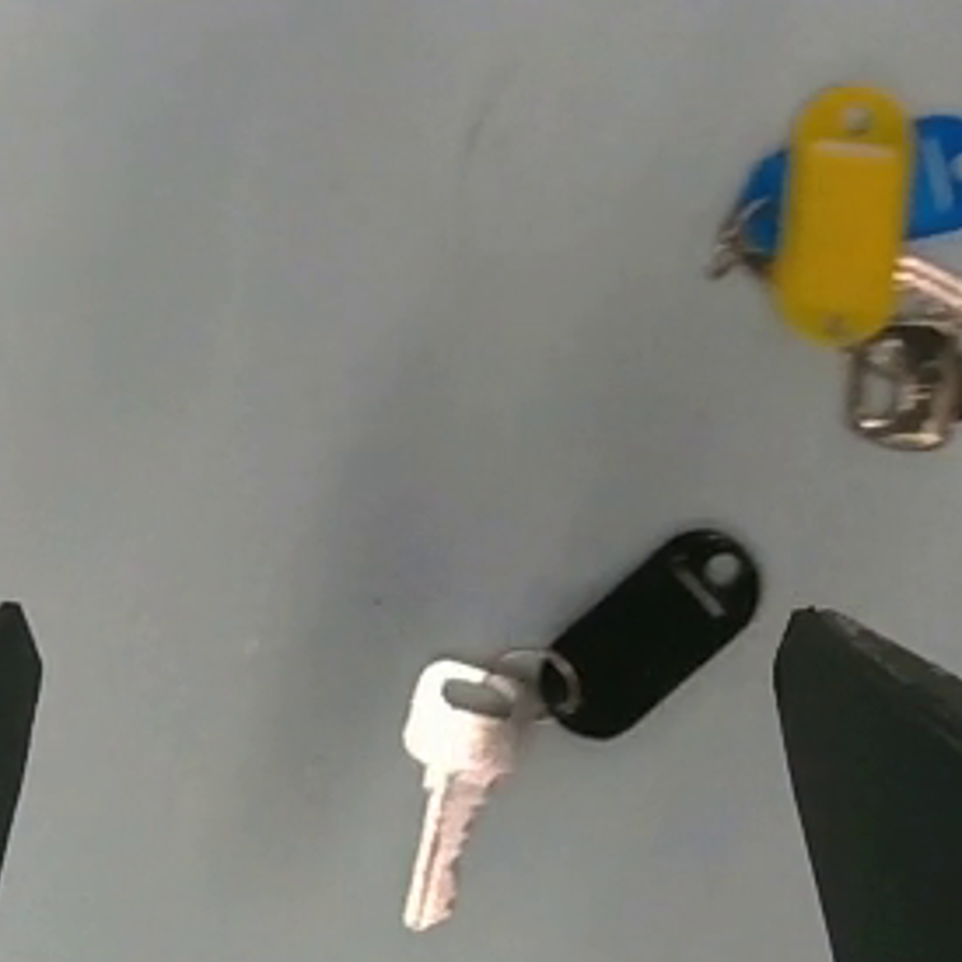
Turn the image a quarter turn counterclockwise. Which of the yellow tag at pixel 844,180 or the black-tagged key at pixel 666,620 would then be further right? The black-tagged key.
A point further along the ray from the yellow tag at pixel 844,180 past the black-tagged key at pixel 666,620 lies on which side of the black-tagged key at pixel 666,620, right or left? Left.
Which side should I shove the yellow tag at pixel 844,180 from, right or left, so it slides out of the frame across the closer side edge? Left.
